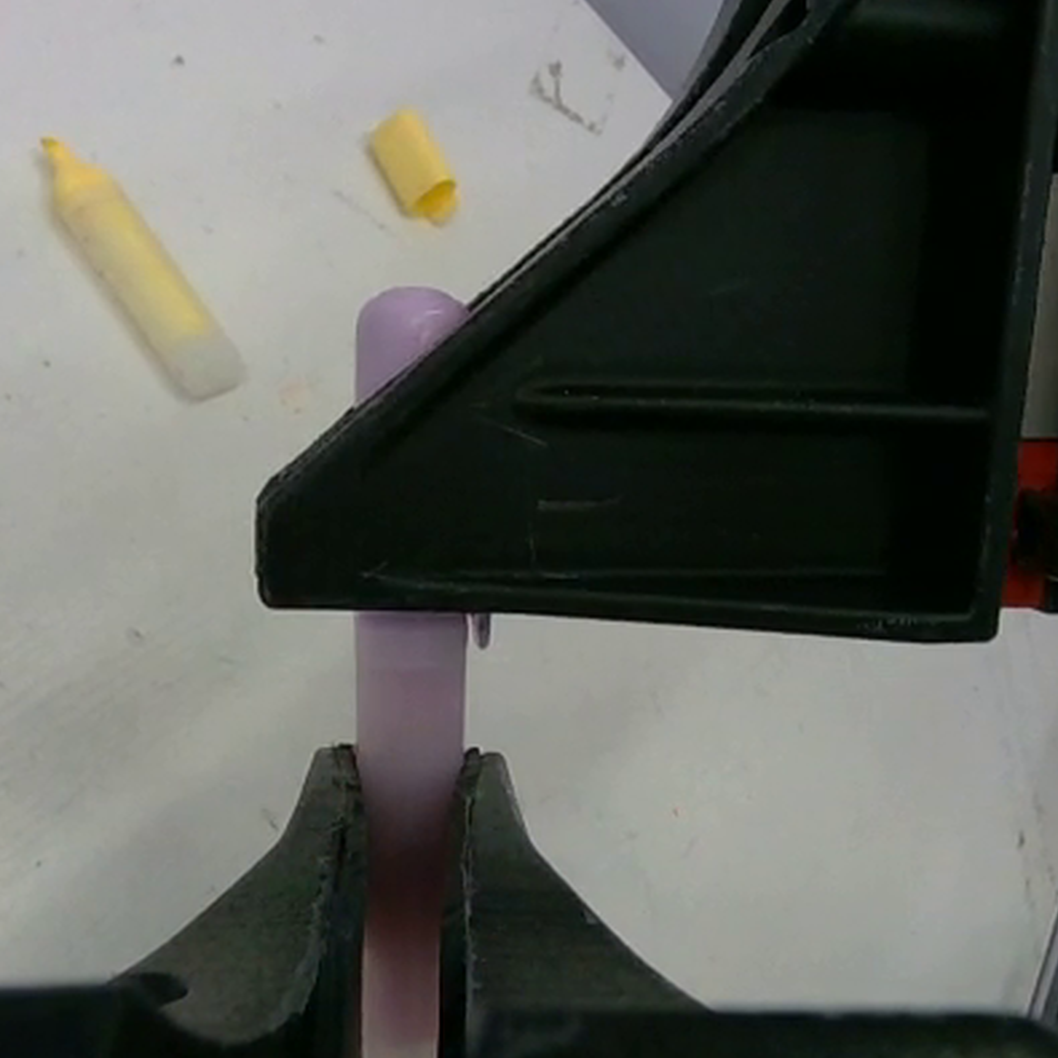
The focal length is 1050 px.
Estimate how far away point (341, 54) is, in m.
0.455
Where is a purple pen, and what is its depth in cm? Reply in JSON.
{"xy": [408, 652], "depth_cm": 13.0}
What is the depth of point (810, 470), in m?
0.116
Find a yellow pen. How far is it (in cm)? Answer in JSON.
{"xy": [116, 242], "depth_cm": 33.8}
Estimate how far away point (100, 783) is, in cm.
27.6
